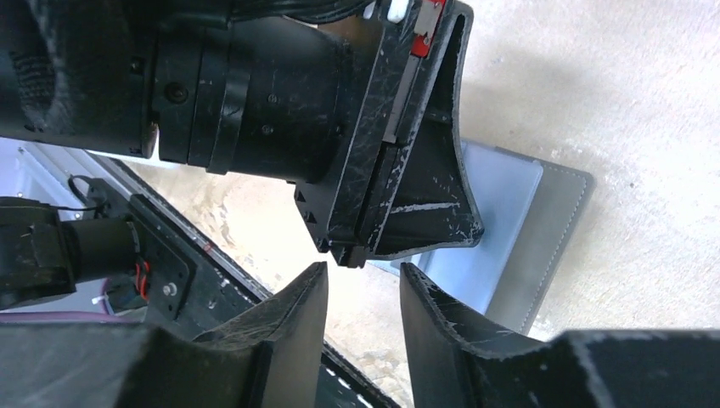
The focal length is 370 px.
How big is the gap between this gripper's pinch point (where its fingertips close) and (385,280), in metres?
0.124

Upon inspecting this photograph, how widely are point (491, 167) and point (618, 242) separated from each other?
0.079 meters

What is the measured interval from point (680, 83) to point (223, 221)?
34.3 centimetres

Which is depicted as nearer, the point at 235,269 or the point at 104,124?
the point at 104,124

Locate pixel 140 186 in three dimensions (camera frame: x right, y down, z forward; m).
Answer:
(-0.254, -0.025, 0.411)

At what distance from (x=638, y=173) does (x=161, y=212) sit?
0.417 m

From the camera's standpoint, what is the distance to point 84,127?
0.315 ft

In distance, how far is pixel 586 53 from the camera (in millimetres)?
199

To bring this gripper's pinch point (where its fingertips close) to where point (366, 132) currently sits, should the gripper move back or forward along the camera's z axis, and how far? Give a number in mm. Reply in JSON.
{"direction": "back", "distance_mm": 34}

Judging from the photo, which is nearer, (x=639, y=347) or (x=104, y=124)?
(x=639, y=347)

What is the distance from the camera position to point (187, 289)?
0.366m

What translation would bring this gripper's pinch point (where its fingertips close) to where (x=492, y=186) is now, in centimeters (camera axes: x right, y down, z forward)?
(7.0, -3.8, 5.2)

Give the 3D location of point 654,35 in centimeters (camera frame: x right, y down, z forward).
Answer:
(14.5, -8.8, 18.4)

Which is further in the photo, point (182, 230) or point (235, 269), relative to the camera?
point (182, 230)

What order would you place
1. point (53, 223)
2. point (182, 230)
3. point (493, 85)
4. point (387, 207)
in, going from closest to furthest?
point (387, 207), point (493, 85), point (53, 223), point (182, 230)

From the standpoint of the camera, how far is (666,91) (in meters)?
0.183

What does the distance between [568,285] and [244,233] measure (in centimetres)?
26.0

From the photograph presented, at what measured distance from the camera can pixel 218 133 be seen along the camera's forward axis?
0.358 feet

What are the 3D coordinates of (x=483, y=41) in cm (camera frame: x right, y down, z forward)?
(7.1, -10.3, 22.4)

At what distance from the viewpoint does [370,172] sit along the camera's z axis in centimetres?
12.2

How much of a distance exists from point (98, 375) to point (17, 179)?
714mm

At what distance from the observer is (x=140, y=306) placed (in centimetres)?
40.9

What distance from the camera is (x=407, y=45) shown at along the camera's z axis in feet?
0.348

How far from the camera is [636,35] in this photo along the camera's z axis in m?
0.188

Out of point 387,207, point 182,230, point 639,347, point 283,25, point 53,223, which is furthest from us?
point 182,230

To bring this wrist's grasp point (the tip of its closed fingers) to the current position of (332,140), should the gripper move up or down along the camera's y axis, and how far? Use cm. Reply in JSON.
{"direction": "up", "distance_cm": 4.9}

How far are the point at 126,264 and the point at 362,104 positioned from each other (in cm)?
37.7
